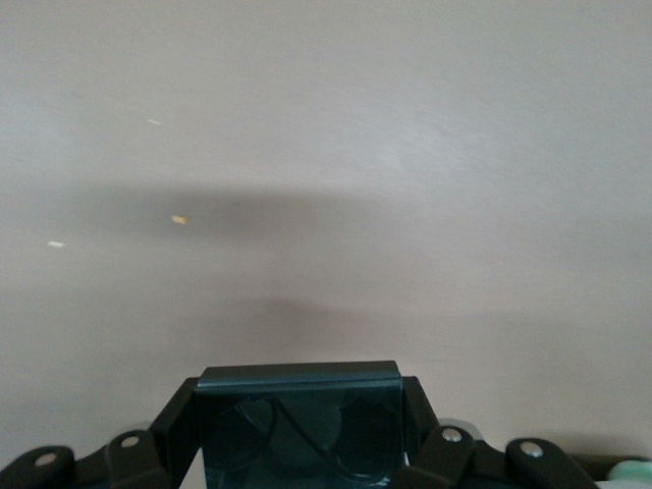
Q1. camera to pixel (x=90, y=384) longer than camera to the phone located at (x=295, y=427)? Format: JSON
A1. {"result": true}

